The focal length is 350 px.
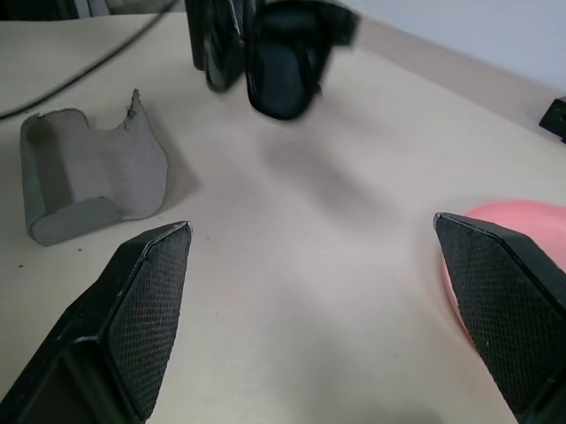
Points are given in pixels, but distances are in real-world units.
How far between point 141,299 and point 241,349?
0.154 meters

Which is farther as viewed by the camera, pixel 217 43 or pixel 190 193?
pixel 190 193

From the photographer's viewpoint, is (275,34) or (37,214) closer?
(275,34)

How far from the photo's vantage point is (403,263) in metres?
0.264

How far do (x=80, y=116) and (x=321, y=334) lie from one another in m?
0.315

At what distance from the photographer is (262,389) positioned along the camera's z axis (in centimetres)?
19.0

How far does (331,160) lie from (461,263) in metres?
0.278

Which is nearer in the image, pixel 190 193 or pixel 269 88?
pixel 269 88

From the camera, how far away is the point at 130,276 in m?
0.066

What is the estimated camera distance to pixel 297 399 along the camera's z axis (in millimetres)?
188

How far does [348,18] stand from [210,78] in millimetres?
95

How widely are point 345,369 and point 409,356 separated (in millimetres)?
42

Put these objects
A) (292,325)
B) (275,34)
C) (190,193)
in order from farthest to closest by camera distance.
(190,193) > (292,325) > (275,34)

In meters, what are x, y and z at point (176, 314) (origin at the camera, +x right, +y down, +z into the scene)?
(-0.025, 0.026, 0.085)

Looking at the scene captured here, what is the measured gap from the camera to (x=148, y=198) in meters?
0.295

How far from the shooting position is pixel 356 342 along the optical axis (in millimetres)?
215

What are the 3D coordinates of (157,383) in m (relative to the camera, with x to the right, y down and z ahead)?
(-0.026, 0.036, 0.072)

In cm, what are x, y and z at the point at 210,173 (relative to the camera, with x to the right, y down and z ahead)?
(-6.6, -3.4, 32.7)

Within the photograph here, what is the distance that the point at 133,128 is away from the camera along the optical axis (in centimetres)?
35.7

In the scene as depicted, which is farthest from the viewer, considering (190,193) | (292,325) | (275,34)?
(190,193)

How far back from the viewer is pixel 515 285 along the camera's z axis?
0.222 feet

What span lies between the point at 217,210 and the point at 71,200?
118mm

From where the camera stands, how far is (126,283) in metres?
0.064
